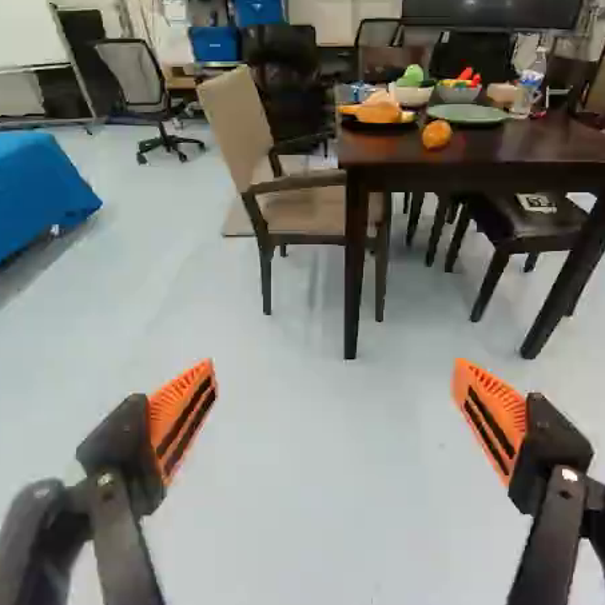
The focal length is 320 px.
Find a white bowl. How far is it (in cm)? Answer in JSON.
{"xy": [409, 96], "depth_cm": 111.3}
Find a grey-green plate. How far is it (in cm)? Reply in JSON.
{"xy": [496, 116], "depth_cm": 100.4}
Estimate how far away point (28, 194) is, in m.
1.532
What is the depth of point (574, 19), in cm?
305.2
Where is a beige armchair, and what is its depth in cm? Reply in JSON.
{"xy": [293, 207], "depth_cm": 115.2}
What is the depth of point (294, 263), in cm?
161.7
